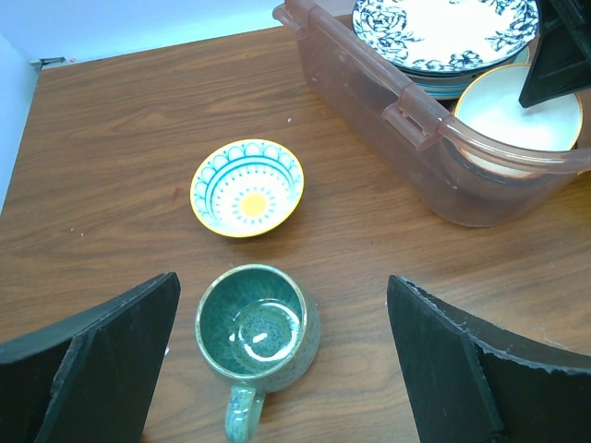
**left/right distance from the fingertips to the small round blue-and-yellow bowl located at column 247, row 186
[mm] Leave out the unit. Use signs: + is right.**
-55

**The glazed teal mug located at column 257, row 322 — left of the gripper or not? (yes/no)**
Yes

**Tell me the distance from the viewpoint to the small round blue-and-yellow bowl located at column 247, row 186. [mm] Leave out the unit.**
431

**How deep is the glazed teal mug located at column 257, row 322 relative to the fingertips, in the gripper's pointing direction, in mm? Leave out the unit.**
85

